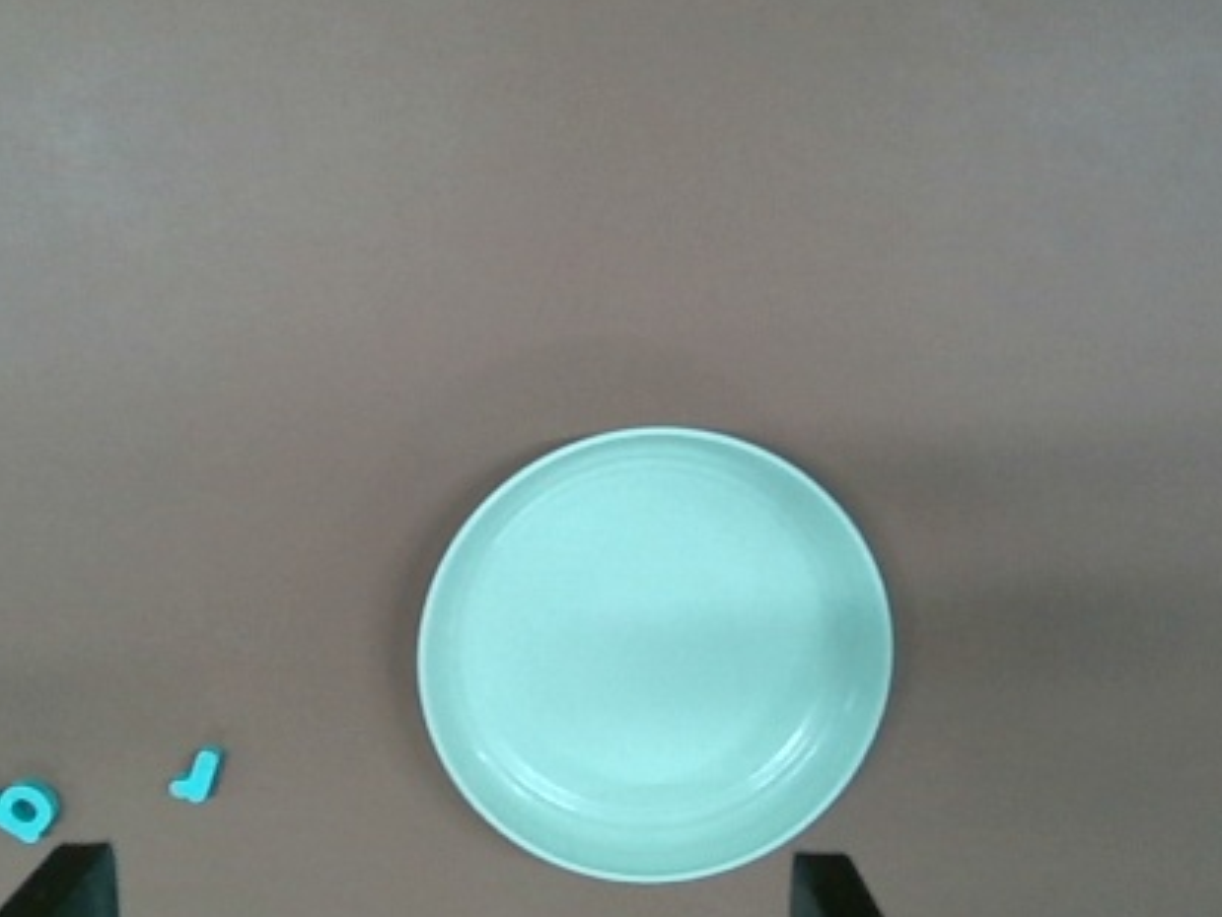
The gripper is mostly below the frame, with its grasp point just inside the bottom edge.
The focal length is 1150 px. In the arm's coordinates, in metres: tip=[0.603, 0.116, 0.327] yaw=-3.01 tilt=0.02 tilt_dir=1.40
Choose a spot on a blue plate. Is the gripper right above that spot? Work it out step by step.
Blue plate: pixel (661, 631)
Spot straight below the gripper: (510, 504)
Offset right in the picture: about 0.064 m
Offset up in the picture: about -0.060 m
Picture right, in the arm's axes = (cos(yaw), sin(yaw)) = (cos(-3.01), sin(-3.01)) = (-0.991, -0.131)
Picture up, in the arm's axes = (-sin(yaw), cos(yaw)) = (0.131, -0.991)
Move = offset right * picture right + offset up * picture up = 0.064 * (-0.991, -0.131) + (-0.060) * (0.131, -0.991) = (-0.071, 0.051) m
New position = tip + move = (0.603, 0.116) + (-0.071, 0.051) = (0.532, 0.167) m
Length of the move = sqrt((-0.071)^2 + 0.051^2) = 0.087 m
Lined up (within 0.02 m)? 0.087 >= 0.02, so no
